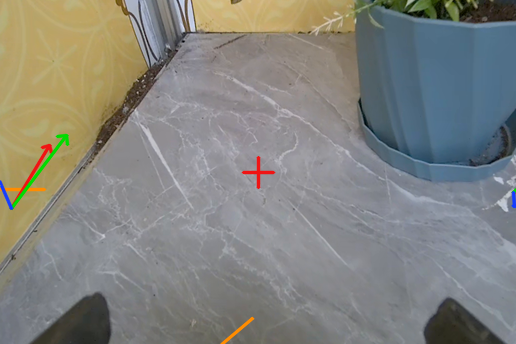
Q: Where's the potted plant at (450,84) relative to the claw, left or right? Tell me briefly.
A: Right, that's it.
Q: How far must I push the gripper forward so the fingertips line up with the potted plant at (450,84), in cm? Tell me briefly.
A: 13.6 cm forward.
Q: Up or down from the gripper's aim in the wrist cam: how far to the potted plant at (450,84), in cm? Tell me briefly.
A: That's 1.5 cm up, gripper frame.
